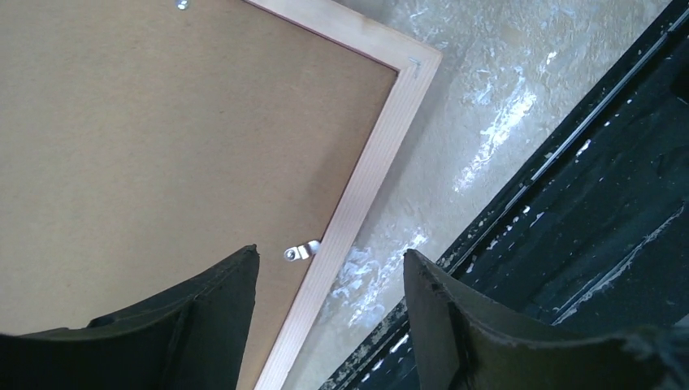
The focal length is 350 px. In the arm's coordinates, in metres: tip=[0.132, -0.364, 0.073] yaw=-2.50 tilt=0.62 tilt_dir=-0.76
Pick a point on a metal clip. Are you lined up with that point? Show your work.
Metal clip: pixel (300, 252)
Spot straight below the gripper: (339, 218)
Gap right in the image ≈ -0.024 m
Gap up in the image ≈ -0.022 m
Image right, in the arm's axes = (cos(yaw), sin(yaw)) = (cos(-2.50), sin(-2.50)) = (-0.801, -0.598)
Image up, in the arm's axes = (-sin(yaw), cos(yaw)) = (0.598, -0.801)
Move = gap right × image right + gap up × image up = -0.024 × (-0.801, -0.598) + (-0.022) × (0.598, -0.801) = (0.006, 0.032) m
Goal = tip + move = (0.132, -0.364) + (0.006, 0.032) = (0.138, -0.332) m
Distance to move = √(0.006² + 0.032²) = 0.033 m
Lined up (within 0.02 m)? 0.033 ≥ 0.02, so no
